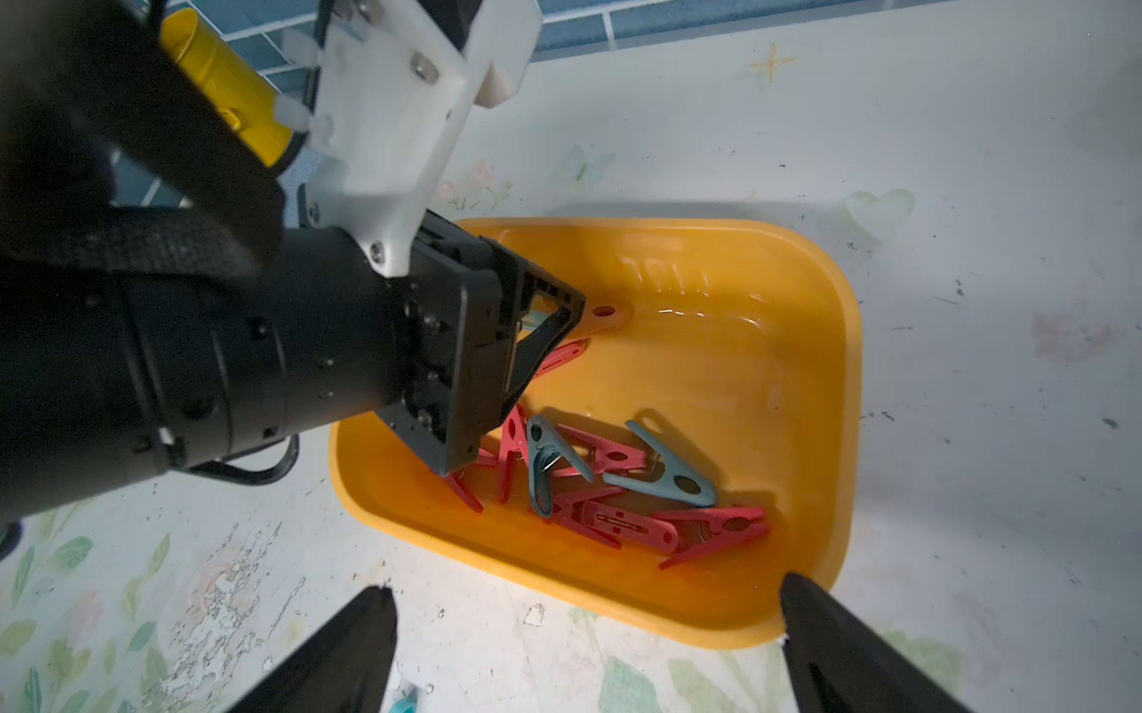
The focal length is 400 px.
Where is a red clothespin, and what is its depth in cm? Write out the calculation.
Position in the image: (636, 528)
Edges: (582, 510), (679, 542)
Span in pixels = sqrt((679 - 582)^2 + (542 - 510)^2) = 102 px
True span ≈ 5.3 cm
Depth = focal length * true span / span in pixels = 400 * 5.3 / 102 = 20.8 cm
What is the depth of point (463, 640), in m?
0.231
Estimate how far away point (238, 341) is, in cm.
8.9
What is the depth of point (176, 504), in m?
0.336
